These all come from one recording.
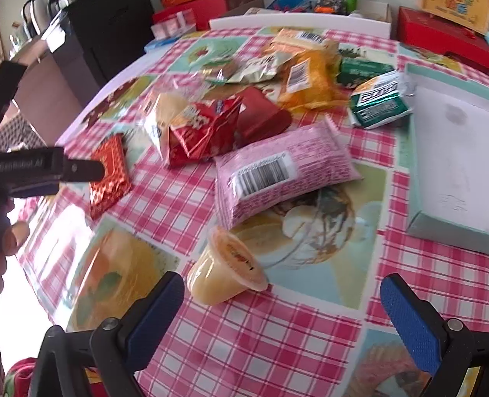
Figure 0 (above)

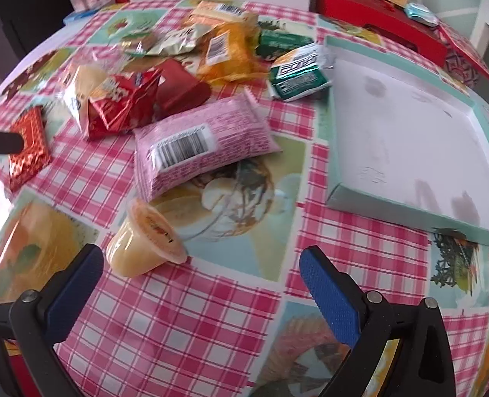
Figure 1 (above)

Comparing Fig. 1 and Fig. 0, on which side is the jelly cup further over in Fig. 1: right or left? Left
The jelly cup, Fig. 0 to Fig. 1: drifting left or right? Left
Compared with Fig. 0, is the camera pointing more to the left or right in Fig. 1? Right
